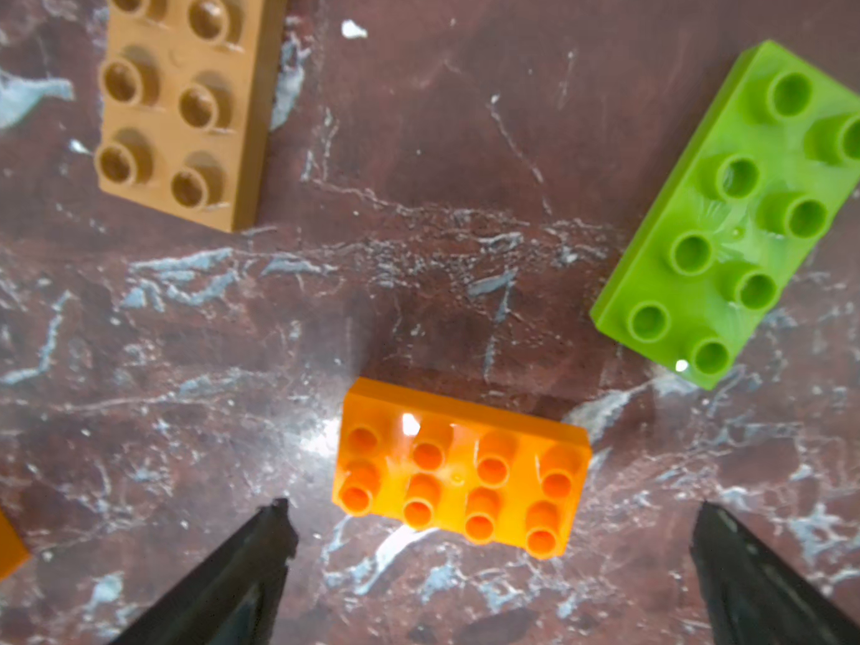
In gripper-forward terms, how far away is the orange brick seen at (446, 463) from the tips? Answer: 0.9 centimetres
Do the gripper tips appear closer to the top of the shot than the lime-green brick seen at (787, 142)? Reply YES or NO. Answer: NO
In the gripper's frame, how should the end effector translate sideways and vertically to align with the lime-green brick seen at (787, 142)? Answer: 6.0 centimetres right / 7.4 centimetres up
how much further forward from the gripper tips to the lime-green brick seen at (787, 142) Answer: 2.6 centimetres
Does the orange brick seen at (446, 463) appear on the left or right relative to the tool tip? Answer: Left
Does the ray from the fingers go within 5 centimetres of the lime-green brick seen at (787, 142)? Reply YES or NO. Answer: NO
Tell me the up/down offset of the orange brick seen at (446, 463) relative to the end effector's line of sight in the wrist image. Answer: 0.9 centimetres up
